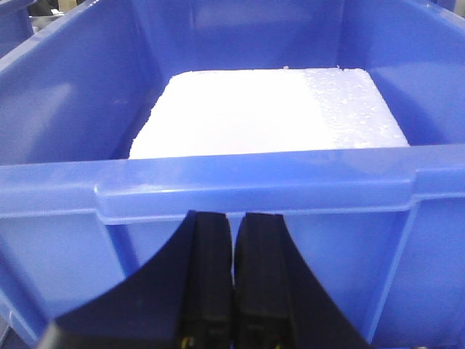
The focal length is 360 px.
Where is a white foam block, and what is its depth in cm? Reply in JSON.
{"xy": [215, 112], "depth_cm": 37.2}
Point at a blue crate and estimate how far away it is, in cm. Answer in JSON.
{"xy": [375, 216], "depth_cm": 16.9}
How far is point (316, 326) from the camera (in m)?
0.07
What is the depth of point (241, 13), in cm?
54.0
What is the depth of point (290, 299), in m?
0.08
